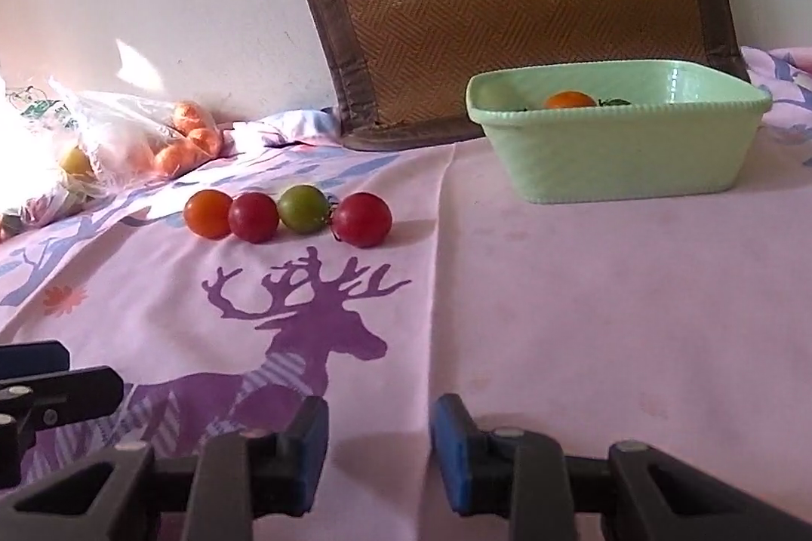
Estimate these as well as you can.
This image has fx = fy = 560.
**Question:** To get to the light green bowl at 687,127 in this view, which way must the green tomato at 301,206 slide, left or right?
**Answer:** Right

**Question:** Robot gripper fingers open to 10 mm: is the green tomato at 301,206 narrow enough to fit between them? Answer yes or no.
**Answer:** No

